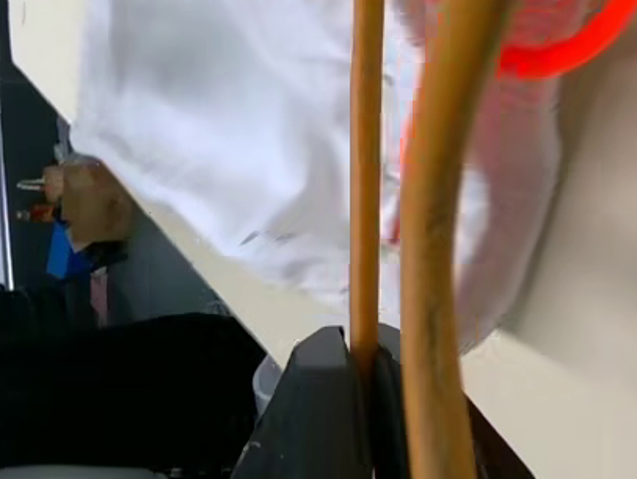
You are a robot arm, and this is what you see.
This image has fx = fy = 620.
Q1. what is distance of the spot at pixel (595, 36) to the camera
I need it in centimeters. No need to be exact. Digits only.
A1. 13

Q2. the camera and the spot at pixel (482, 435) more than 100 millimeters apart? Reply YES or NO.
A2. NO.

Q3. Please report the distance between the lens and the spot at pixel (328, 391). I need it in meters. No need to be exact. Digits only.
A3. 0.07

